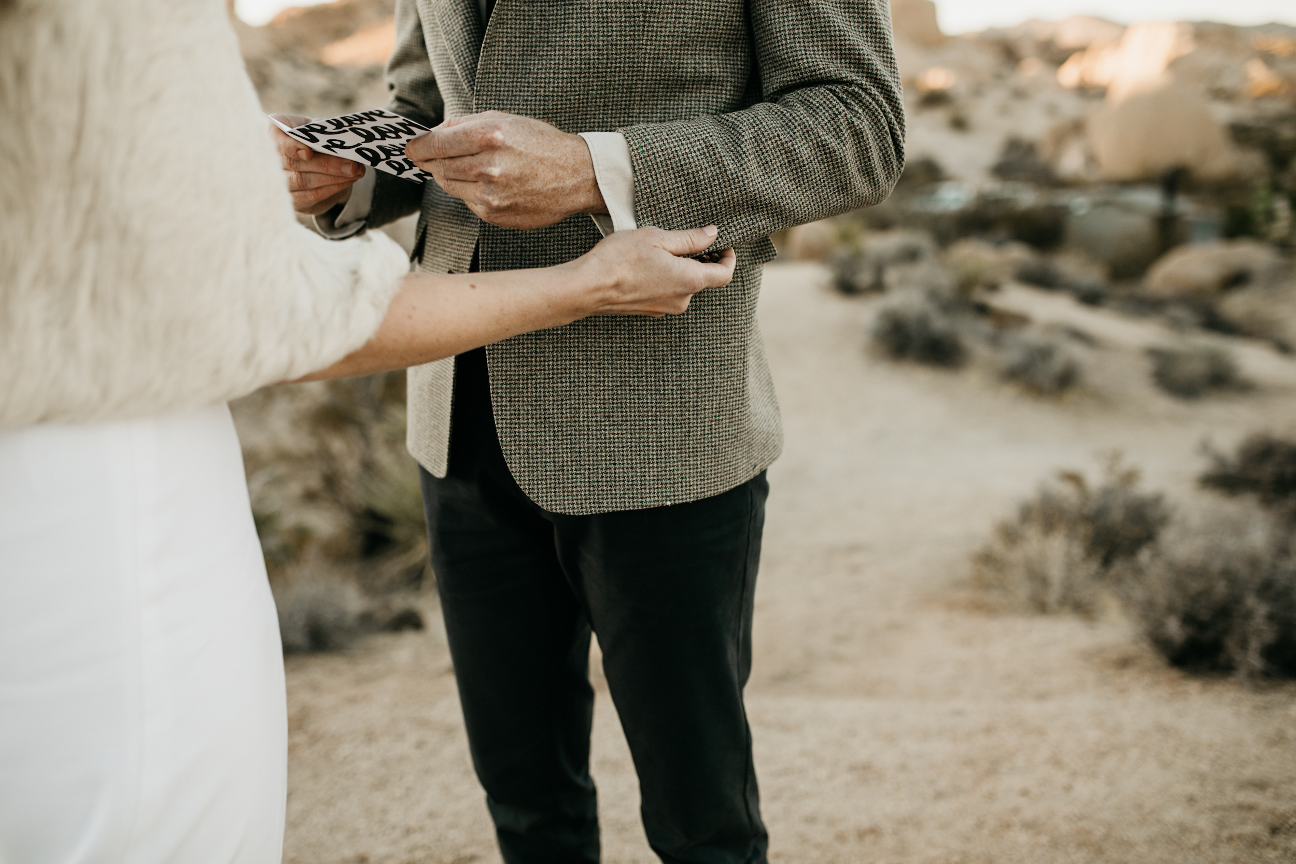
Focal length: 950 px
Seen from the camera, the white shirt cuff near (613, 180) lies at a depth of 31.3 in.
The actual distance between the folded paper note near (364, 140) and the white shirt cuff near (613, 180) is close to 8.8 in.
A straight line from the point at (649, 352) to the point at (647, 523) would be 6.4 in long.
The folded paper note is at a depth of 32.5 in.
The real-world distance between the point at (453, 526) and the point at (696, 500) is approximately 11.2 in.
